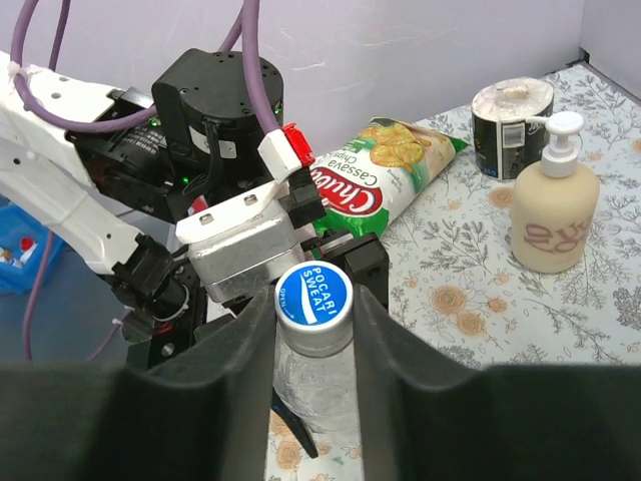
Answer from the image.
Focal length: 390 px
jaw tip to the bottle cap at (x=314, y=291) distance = 17 millimetres.
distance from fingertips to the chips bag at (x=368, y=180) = 409 millimetres.
